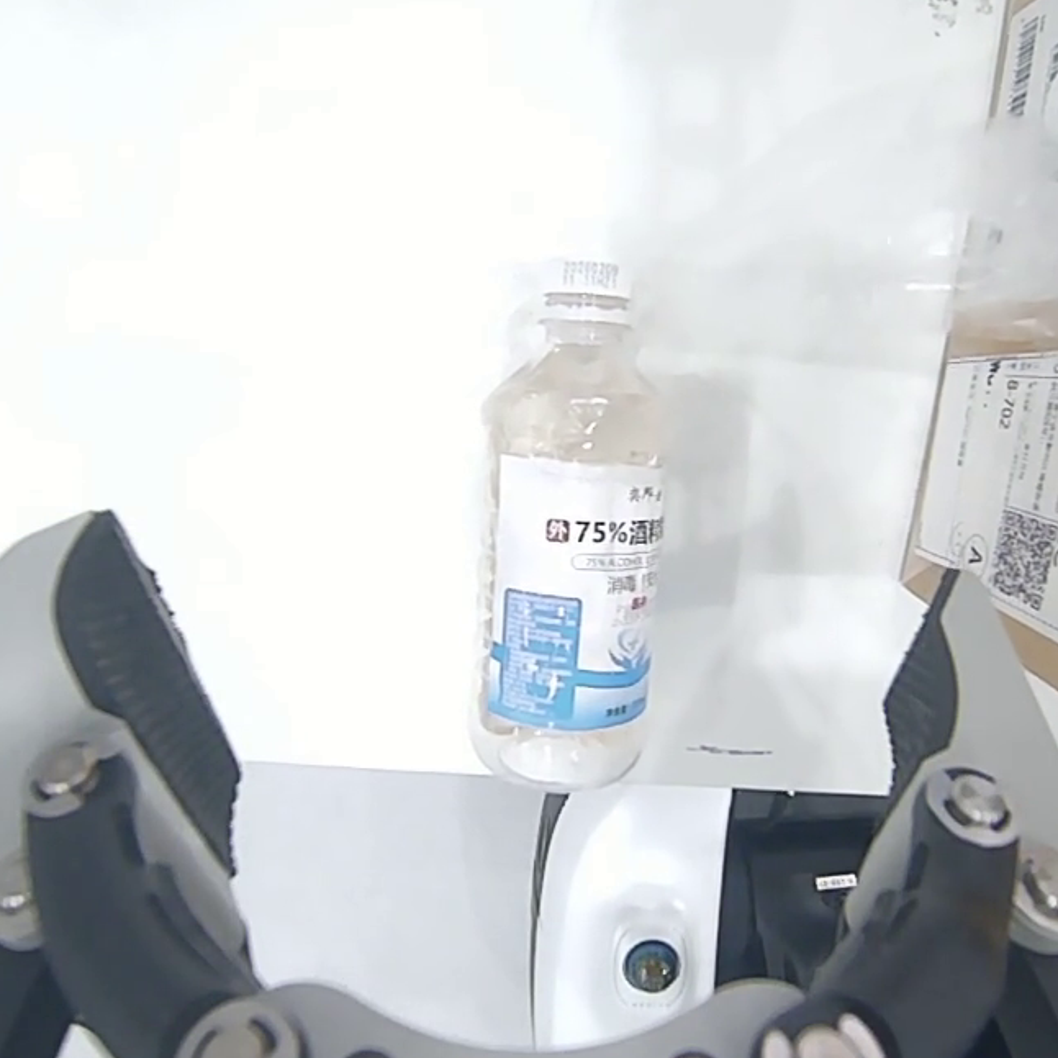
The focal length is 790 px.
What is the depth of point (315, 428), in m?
0.305
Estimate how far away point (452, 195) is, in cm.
28.5
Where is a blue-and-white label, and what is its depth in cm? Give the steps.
Location: (577, 534)
Edge pixels: (568, 730), (582, 463)
Apparent span = sqrt((582 - 568)**2 + (730 - 463)**2) = 267 px
True span ~ 8.8 cm
Depth = focal length * true span / apparent span = 790 * 8.8 / 267 = 26.0 cm
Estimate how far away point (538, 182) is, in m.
0.284
